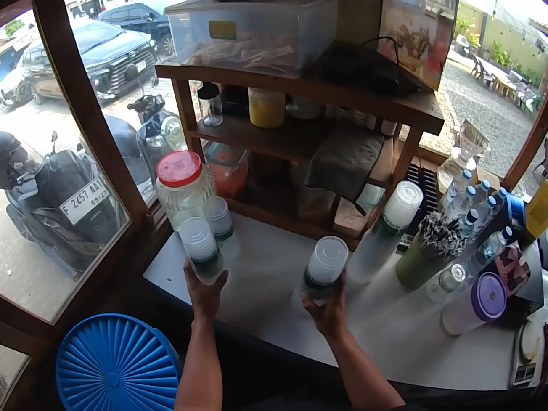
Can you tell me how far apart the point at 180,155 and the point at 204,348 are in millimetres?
457

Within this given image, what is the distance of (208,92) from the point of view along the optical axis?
57.5 cm

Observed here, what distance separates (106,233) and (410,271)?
128.3cm

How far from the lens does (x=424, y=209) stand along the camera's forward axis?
676mm

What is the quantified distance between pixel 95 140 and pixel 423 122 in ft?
2.164

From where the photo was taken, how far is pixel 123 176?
57.2cm

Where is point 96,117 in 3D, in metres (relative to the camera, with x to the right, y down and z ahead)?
(-0.370, -0.184, 0.429)

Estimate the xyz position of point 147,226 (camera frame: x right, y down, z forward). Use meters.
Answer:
(-0.368, 0.065, 0.697)

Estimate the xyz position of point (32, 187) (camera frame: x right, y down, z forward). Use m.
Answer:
(-1.132, -0.062, 0.821)

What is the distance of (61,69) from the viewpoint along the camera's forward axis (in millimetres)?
322

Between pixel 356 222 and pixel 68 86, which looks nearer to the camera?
pixel 68 86

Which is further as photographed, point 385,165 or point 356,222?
point 356,222

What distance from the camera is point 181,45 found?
1.654 feet

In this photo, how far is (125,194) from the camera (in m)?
0.602

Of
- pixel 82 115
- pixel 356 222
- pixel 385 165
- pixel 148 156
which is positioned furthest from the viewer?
pixel 148 156

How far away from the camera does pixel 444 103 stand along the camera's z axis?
12.628 feet

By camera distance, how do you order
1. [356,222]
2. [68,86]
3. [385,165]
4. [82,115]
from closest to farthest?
[68,86] → [82,115] → [385,165] → [356,222]

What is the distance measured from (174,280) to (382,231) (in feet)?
1.732

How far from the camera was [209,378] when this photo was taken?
0.415 m

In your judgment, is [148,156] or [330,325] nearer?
[330,325]

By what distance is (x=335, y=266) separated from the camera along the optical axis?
1.391 ft

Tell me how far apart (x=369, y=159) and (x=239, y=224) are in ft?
1.314

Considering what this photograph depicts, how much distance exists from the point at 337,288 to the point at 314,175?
0.804ft
